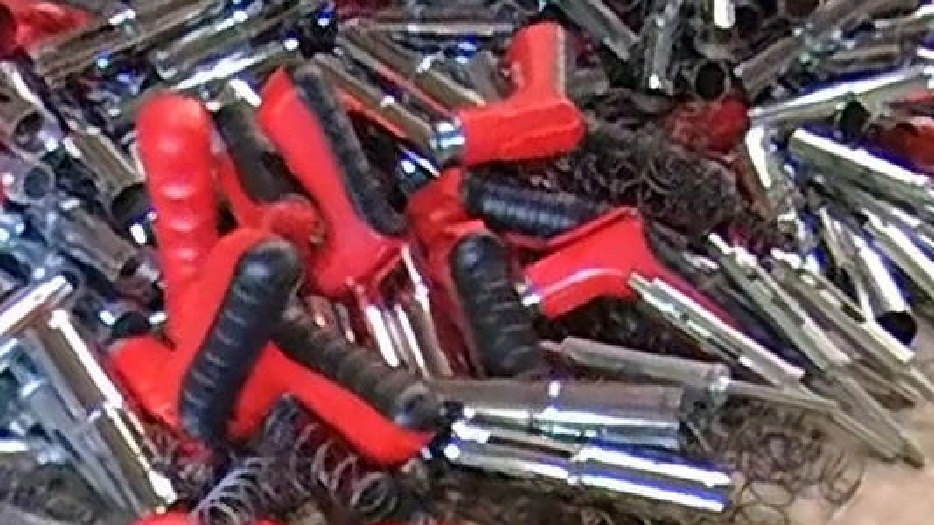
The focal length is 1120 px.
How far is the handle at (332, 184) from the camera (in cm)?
58.9
